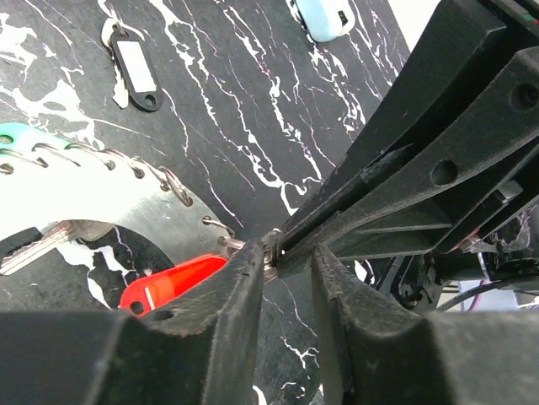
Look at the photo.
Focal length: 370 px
Q: Looking from the camera, should the label 'the red key at pixel (160,287) is on the left of the silver key at pixel (71,229)' be rejected?
A: yes
Q: Suppose the camera were aimed squarely at the silver key at pixel (71,229). Which way, right or left, should it pan to center the red key at pixel (160,287)?
A: right
